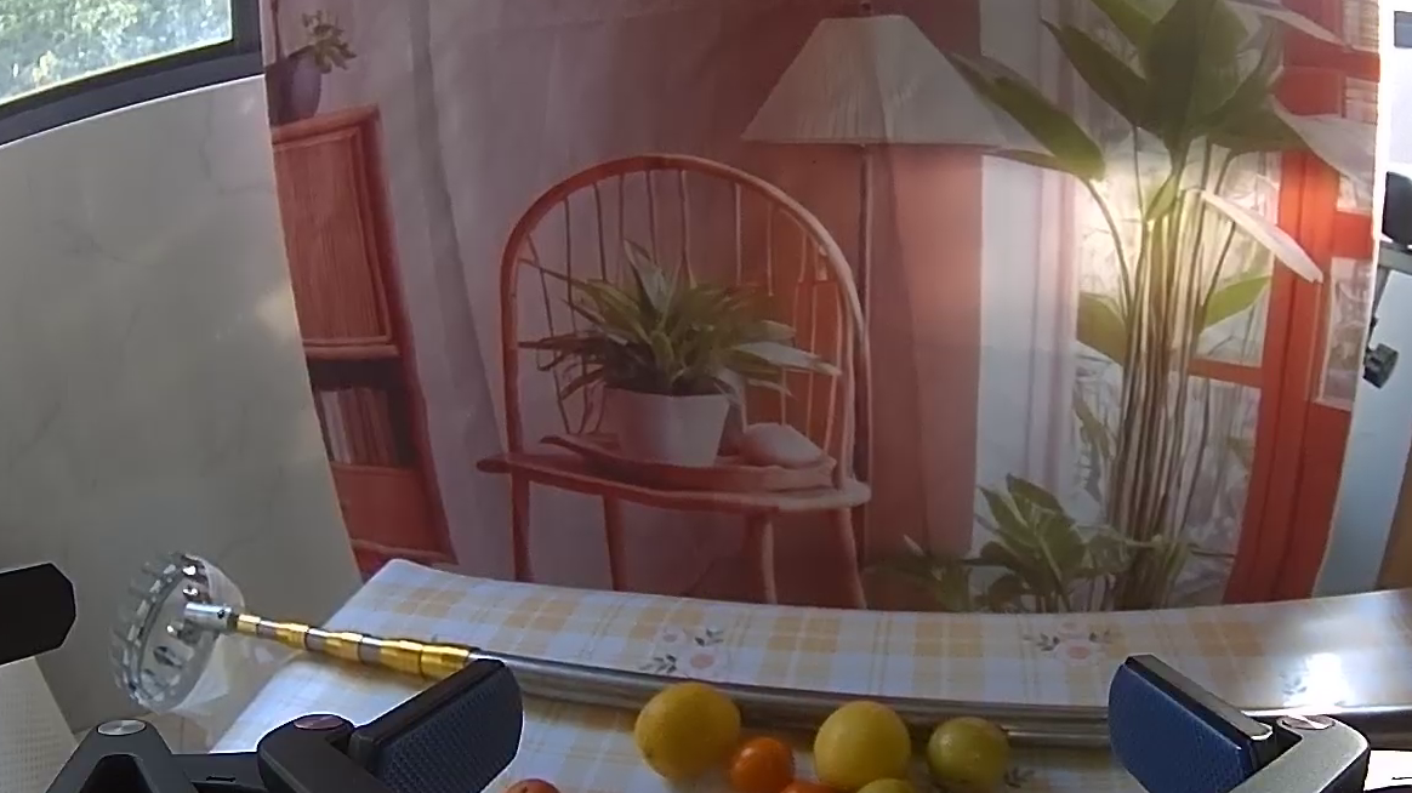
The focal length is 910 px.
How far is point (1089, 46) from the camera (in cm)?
71.9
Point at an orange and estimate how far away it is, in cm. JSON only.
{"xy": [766, 762], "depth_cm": 49.5}
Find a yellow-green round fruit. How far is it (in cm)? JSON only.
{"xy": [866, 740], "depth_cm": 48.1}
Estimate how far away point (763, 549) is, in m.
1.00
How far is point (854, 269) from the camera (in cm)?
85.7
